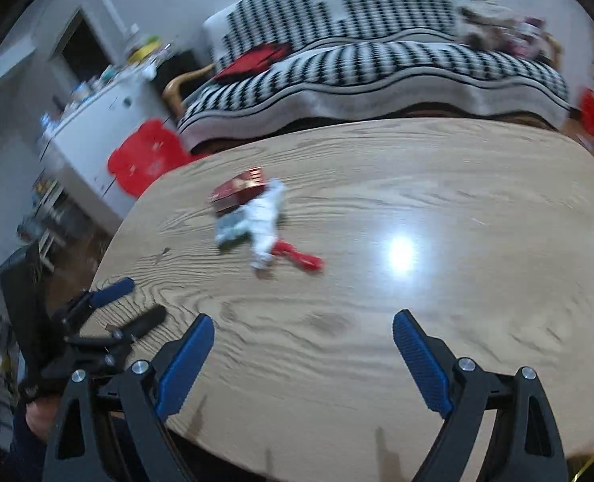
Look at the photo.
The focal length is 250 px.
What is the true 3D distance from the spot at pixel (x=131, y=73) to the spot at pixel (x=390, y=187), in cm? Roughly is fine. Write numbers in words.

one hundred sixty-four centimetres

quick q: the spot at pixel (x=314, y=291) under 20 centimetres from the cam? Reply YES or NO.

NO

Looking at this photo, is the spot at pixel (x=131, y=73) or the spot at pixel (x=457, y=351) farther from where the picture was taken?

the spot at pixel (x=131, y=73)

Can you tell me which is farther away, the spot at pixel (x=424, y=131) or the spot at pixel (x=390, y=187)?

the spot at pixel (x=424, y=131)

Figure out the depth difference between the spot at pixel (x=373, y=159) and the closer spot at pixel (x=343, y=370)
[cm] Roughly is fine. Write numbers in words.

fifteen centimetres

